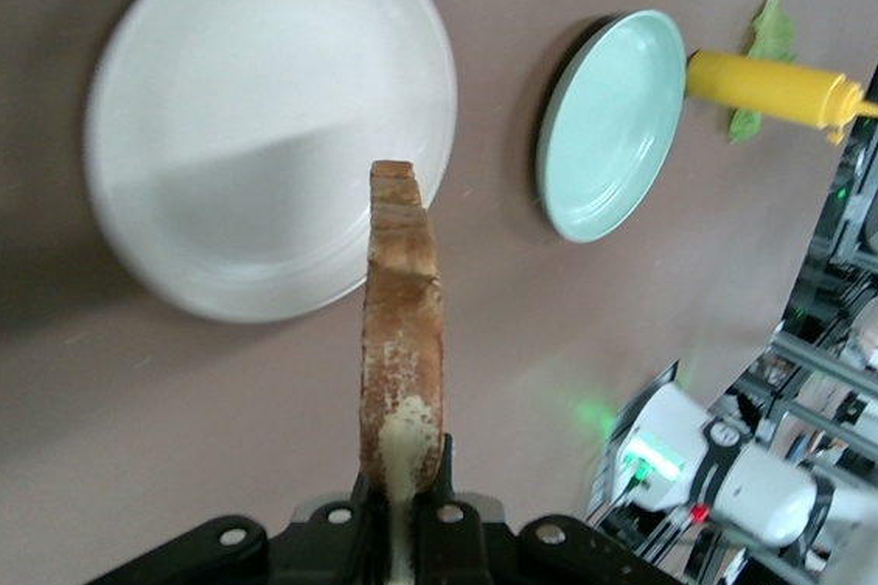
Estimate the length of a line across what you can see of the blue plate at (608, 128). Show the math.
True size ≈ 20.0 cm
Edges: (569, 238), (650, 11)
Apparent size = √((650 - 569)² + (238 - 11)²) = 241 px
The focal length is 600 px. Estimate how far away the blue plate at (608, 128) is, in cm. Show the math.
Depth = focal length · true size / apparent size = 600 · 20.0 / 241 = 49.8 cm
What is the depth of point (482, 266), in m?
0.500
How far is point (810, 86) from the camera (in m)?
0.536
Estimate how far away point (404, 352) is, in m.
0.126
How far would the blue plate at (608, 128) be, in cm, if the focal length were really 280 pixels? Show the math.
Depth = focal length · true size / apparent size = 280 · 20.0 / 241 = 23.2 cm
